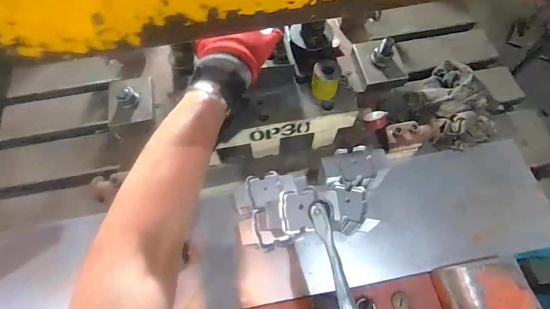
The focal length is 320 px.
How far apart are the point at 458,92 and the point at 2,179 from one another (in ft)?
2.845

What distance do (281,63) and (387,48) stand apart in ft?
0.752

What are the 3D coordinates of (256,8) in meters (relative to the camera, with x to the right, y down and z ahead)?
(-0.009, -0.068, 0.145)

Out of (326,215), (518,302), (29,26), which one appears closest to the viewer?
(29,26)

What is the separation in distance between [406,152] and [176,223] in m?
0.456

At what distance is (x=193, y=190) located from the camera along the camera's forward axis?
322 millimetres

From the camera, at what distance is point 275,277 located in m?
0.529

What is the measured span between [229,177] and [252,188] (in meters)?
0.064

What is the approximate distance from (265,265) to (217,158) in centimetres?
20.3

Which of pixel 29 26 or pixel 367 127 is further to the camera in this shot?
pixel 367 127

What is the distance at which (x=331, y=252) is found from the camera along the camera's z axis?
1.207 ft

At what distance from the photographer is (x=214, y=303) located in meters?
0.504

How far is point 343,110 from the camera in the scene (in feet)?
1.629

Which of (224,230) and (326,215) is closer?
(326,215)

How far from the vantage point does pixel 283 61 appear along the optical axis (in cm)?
47.3

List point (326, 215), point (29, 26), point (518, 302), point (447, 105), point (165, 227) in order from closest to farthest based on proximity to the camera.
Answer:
1. point (29, 26)
2. point (165, 227)
3. point (326, 215)
4. point (518, 302)
5. point (447, 105)

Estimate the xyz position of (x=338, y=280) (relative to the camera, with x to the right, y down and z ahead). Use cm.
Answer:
(6.9, 13.7, 34.8)

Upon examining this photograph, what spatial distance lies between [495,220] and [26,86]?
38.53 inches

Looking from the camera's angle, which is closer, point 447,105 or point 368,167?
point 368,167

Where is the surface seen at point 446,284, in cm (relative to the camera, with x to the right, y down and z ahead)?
(27.0, 20.5, 51.1)

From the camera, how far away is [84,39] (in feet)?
0.466

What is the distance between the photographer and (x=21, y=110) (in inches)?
26.90

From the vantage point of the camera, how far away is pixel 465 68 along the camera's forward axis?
640 millimetres
